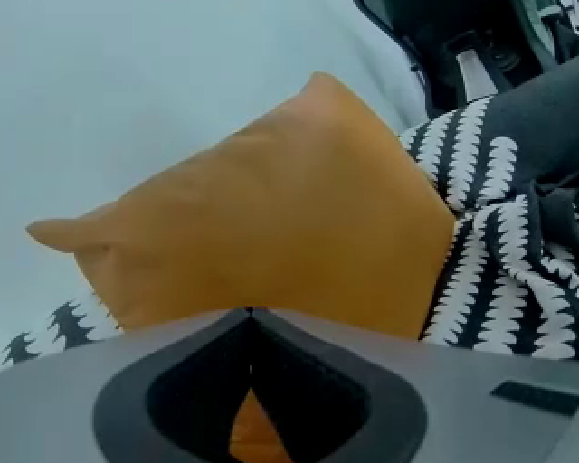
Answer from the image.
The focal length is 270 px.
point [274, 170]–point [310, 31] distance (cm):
74.6
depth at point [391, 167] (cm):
35.4
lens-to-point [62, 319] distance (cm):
24.9
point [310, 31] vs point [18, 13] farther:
point [310, 31]
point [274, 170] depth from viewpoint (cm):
25.4
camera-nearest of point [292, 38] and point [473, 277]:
point [473, 277]
